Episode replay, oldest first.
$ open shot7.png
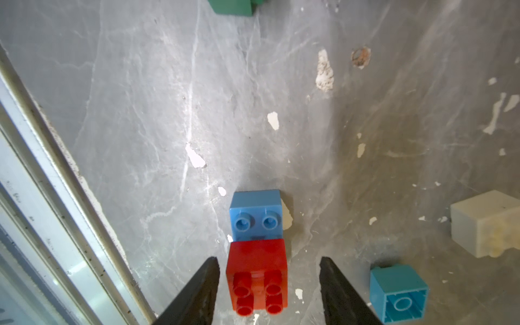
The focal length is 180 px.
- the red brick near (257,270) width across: 3.2 centimetres
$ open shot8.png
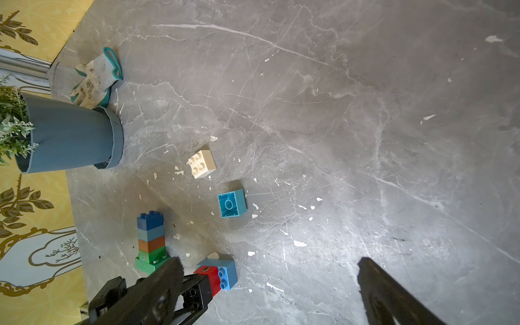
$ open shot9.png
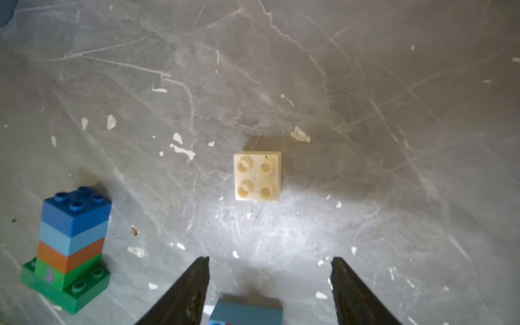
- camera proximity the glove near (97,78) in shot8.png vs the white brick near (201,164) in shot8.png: The white brick
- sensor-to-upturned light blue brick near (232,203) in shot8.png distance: 25.6 centimetres
